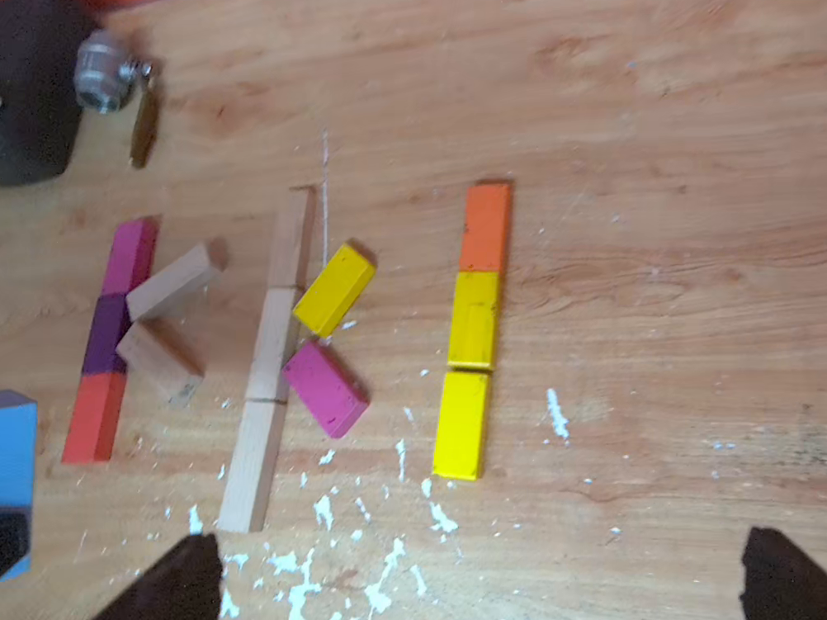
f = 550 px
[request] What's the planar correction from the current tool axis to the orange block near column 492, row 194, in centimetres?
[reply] Right 0.3 cm, down 5.8 cm.
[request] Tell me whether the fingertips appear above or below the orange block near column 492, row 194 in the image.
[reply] Below.
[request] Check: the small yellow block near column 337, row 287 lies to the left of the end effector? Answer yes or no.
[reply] Yes.
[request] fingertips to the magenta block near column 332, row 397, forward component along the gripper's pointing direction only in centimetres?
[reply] 22.6 cm.
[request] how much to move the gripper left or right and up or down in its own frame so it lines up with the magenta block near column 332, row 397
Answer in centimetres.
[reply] Left 10.4 cm, down 16.2 cm.
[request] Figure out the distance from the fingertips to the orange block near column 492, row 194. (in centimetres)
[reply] 31.2 cm.
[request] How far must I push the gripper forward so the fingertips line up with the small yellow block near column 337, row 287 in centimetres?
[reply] 28.3 cm.
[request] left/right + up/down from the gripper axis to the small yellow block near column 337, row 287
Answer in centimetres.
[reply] Left 10.8 cm, down 11.6 cm.
